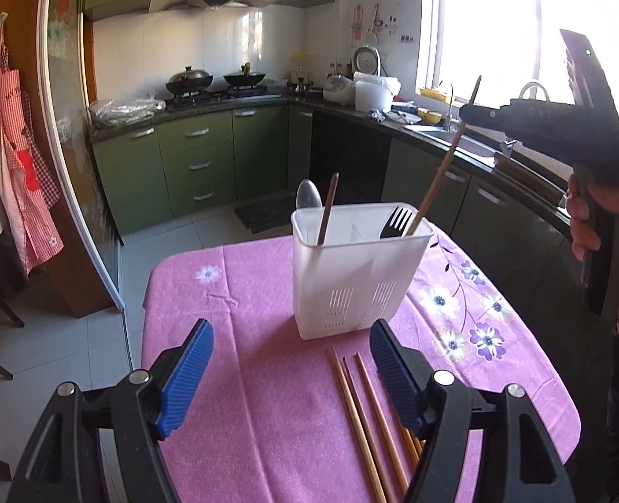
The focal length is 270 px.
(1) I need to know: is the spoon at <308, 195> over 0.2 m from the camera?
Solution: Yes
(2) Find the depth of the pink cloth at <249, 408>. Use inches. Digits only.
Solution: 10.1
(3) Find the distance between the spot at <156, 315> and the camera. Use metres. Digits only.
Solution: 0.339
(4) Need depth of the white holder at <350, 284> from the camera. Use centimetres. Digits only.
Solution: 27.6
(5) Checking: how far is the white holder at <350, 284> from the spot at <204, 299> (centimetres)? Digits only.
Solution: 22.3
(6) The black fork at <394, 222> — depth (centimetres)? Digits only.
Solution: 31.1
